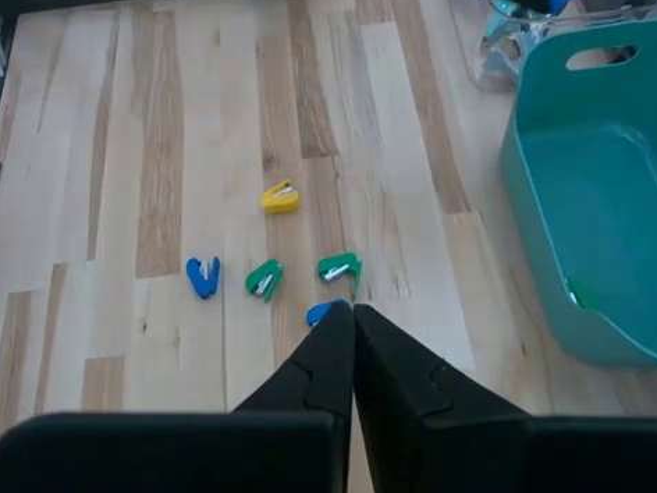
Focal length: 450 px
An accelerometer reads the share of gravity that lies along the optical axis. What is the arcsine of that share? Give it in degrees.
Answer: 67°
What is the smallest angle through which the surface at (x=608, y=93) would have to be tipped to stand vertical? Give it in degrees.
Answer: 4°
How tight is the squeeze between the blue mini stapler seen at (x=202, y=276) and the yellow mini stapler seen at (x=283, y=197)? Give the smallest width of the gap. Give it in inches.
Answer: 2.6 inches
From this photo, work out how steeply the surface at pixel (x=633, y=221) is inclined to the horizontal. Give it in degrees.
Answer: 2°
